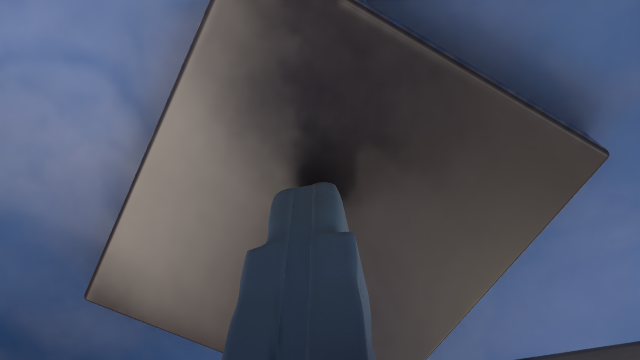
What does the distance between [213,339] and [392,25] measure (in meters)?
0.13

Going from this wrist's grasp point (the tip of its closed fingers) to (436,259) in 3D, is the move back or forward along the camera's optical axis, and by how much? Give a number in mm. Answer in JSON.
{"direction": "forward", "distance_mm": 20}

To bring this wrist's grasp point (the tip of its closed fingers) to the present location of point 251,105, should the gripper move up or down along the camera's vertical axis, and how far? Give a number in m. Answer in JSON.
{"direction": "up", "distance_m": 0.033}

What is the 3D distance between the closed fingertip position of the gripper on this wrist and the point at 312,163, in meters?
0.02

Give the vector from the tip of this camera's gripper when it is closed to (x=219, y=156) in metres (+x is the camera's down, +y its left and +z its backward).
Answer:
(-0.018, 0.029, -0.002)

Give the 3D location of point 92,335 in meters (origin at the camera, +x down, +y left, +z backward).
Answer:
(0.068, 0.099, -0.216)

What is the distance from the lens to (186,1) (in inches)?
6.00

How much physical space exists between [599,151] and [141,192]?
5.79 inches

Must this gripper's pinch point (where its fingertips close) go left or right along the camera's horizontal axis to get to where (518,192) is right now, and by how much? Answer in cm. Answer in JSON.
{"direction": "right", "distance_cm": 6.8}

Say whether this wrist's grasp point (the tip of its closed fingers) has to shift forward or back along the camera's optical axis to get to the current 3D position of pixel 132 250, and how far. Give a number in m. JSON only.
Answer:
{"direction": "forward", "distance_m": 0.019}

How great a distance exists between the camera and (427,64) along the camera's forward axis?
0.14m

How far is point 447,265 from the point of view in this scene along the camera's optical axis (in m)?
0.18

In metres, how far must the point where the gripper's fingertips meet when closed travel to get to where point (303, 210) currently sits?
0.02

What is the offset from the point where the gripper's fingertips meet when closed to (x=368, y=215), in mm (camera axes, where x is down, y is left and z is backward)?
(2, -19, -12)

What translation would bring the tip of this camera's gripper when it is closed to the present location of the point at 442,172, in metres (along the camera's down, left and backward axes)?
(-0.013, -0.042, -0.005)

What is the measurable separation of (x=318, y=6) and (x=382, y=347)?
0.13 m

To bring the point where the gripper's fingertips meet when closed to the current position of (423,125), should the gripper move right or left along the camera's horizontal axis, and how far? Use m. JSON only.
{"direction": "right", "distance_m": 0.034}

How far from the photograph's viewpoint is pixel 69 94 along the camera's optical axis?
0.545 ft

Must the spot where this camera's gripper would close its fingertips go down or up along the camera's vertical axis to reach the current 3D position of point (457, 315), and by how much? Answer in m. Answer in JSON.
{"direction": "down", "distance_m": 0.041}

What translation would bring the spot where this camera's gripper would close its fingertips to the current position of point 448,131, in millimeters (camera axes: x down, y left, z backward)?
(-25, -42, 2)
